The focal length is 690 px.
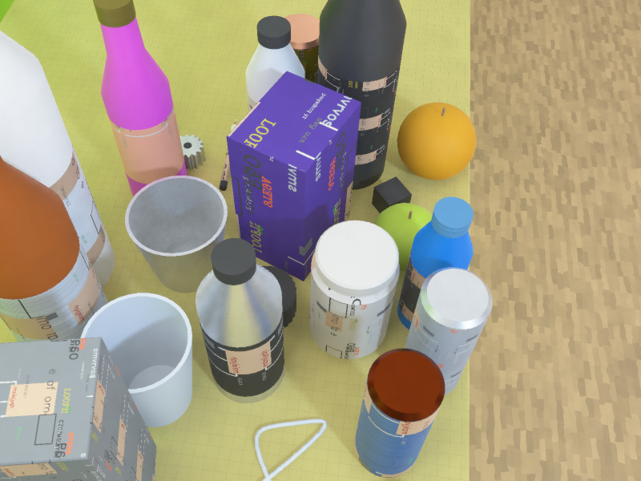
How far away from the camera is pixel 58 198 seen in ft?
1.561

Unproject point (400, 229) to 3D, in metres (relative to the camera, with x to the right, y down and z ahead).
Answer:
(0.073, -0.010, 0.632)

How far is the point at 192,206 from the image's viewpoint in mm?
652

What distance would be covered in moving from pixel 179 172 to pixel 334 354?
241mm

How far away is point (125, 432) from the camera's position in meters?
0.459

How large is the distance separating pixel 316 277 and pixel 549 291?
99.2 cm

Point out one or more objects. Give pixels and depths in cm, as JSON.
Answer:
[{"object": "cup", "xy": [178, 228], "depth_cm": 67.1}, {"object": "bottle", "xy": [437, 250], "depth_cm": 53.9}, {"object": "jar", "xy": [352, 288], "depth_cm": 52.1}]

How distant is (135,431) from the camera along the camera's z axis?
1.603 ft

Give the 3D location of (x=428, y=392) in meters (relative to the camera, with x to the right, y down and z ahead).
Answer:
(0.072, 0.101, 0.461)

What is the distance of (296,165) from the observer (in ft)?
1.762

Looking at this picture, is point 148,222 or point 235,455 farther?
point 148,222

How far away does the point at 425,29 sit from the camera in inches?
35.00

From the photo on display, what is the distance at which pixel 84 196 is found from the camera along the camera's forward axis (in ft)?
1.889

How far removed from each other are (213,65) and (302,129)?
32.6 cm

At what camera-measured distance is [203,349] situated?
621 mm

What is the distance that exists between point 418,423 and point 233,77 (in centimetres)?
51.5

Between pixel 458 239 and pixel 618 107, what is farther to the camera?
pixel 618 107

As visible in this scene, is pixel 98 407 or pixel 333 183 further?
pixel 333 183
